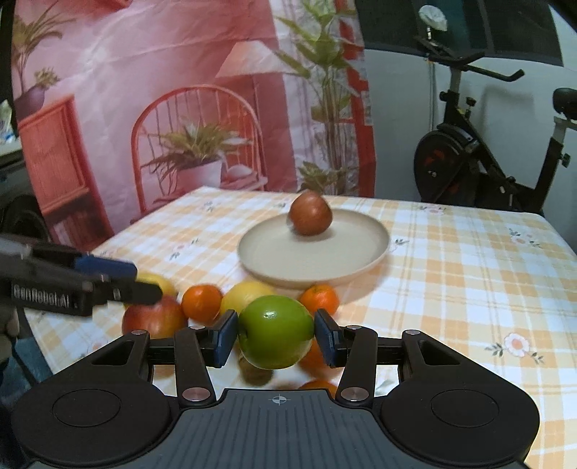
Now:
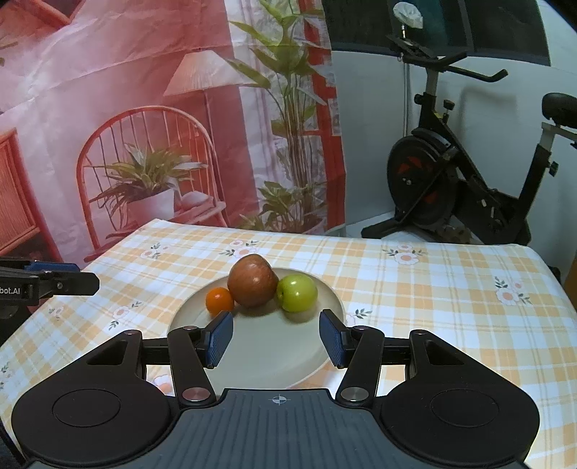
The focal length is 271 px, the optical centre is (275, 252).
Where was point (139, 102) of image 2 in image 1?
[193, 81]
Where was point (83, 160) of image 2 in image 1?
[138, 129]
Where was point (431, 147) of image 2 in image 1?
[455, 140]
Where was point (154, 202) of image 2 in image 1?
[202, 172]
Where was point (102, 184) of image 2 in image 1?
[155, 152]
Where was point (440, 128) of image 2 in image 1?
[462, 123]
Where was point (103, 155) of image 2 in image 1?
[158, 125]
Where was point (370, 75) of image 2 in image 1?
[399, 74]
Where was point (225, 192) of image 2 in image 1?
[267, 168]
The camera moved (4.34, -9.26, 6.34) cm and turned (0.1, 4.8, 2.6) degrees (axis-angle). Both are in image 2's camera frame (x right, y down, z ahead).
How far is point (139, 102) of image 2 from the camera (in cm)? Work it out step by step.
In image 1: (193, 81)
Lens distortion: too large to triangulate
Depth ≈ 56.2 cm
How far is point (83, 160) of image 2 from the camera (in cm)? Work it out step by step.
In image 1: (138, 129)
Lens distortion: too large to triangulate
Depth ≈ 54.2 cm
